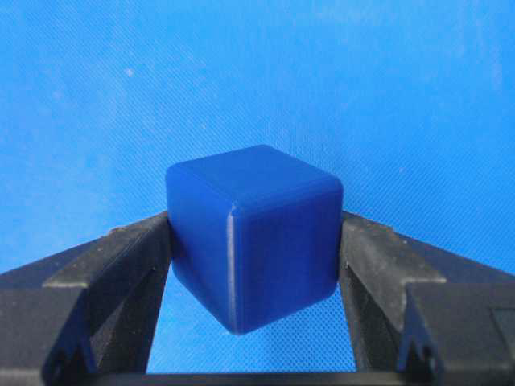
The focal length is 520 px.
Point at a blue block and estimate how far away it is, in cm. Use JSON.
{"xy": [253, 233], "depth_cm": 10.7}
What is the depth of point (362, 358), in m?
0.121
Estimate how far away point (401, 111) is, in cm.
22.1
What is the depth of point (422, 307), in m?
0.084
